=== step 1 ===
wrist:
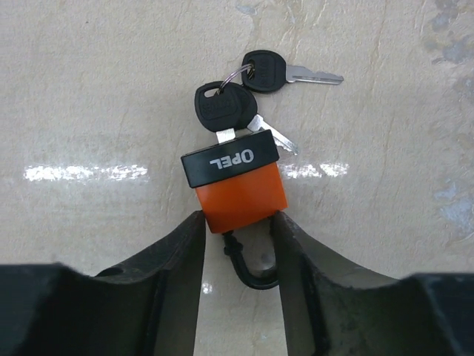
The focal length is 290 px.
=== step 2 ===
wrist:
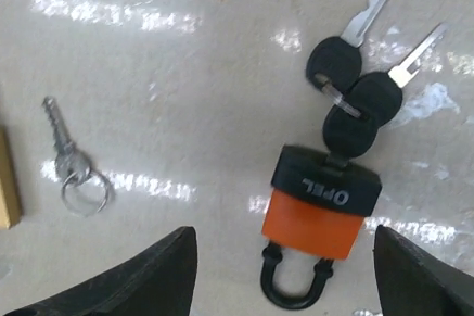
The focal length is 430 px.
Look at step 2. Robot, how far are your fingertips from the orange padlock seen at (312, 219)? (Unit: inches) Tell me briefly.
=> Approximately 1.5 inches.
